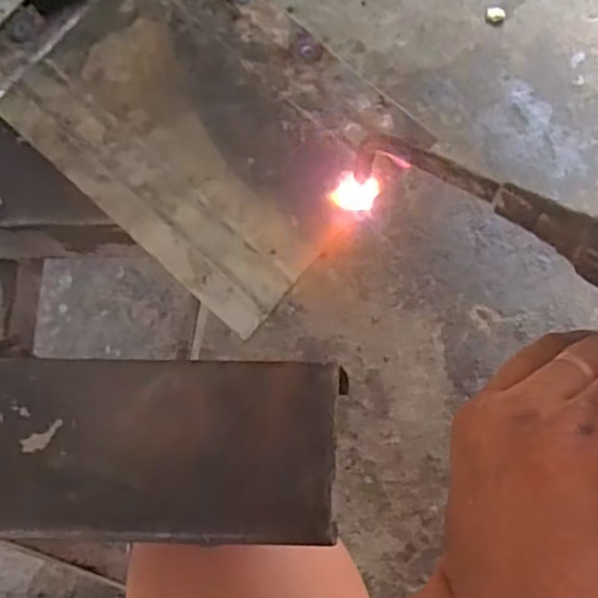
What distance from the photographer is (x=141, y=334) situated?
91.7cm

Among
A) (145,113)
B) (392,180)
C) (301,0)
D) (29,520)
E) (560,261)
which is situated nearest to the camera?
(29,520)

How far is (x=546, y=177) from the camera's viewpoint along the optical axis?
877 mm

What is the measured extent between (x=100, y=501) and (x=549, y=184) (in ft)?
2.434

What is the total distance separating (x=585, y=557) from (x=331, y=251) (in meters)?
0.757

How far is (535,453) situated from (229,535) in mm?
208

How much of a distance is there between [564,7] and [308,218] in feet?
2.560

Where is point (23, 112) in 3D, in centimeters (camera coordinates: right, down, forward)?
(-15.9, -10.6, 42.2)

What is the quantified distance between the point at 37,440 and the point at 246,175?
7.33 inches

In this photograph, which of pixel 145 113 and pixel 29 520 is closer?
pixel 29 520

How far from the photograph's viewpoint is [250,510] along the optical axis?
32.8 centimetres

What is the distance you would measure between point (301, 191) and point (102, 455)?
181mm

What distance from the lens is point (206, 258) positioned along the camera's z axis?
0.372 metres

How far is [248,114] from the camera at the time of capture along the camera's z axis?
40.0 cm

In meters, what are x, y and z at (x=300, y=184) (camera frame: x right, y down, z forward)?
(0.003, -0.062, 0.377)

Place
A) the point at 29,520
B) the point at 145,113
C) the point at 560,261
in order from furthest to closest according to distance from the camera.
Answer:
the point at 560,261 → the point at 145,113 → the point at 29,520

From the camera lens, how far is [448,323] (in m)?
0.851

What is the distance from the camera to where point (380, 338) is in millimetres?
856

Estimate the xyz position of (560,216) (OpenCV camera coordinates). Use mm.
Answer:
(94, -29, 227)

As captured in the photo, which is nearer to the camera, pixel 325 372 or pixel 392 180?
pixel 325 372

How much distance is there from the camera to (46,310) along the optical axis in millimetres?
950

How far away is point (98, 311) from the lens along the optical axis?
3.075 feet

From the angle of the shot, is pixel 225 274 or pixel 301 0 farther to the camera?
pixel 301 0
